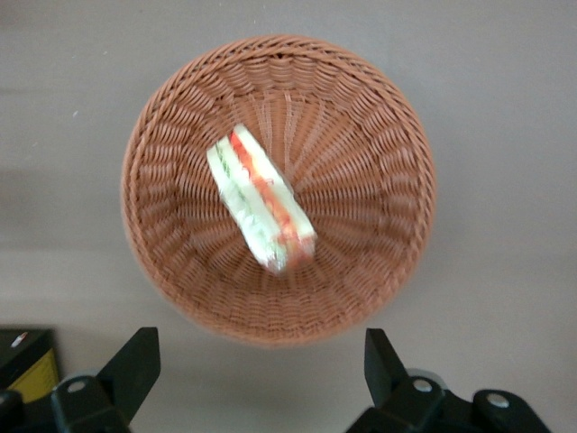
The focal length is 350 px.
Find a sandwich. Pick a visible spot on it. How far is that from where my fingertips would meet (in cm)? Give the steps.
Where the fingertips would meet: at (265, 333), depth ≈ 16.3 cm
Sandwich: at (261, 200), depth ≈ 27.4 cm
Ahead = object depth - fingertip depth = 27.4 - 16.3 = 11.1 cm
Right of the fingertips ≈ -1.1 cm
Down from the fingertips ≈ -6.8 cm
Straight-line distance = √(ahead² + right² + down²) = √(11.1² + (-1.1)² + (-6.8)²) = 13.1 cm
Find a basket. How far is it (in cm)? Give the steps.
Position in the image: (379, 153)
Opposite edges: (192, 60), (364, 319)
Size in pixels = √((364 - 192)² + (319 - 60)²) = 311 px
Physical size ≈ 28.7 cm
Distance = focal length × physical size / size in pixels = 350 × 28.7 / 311 = 32.3 cm
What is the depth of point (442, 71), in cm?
34.9
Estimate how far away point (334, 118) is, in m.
0.35
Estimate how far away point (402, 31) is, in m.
0.34
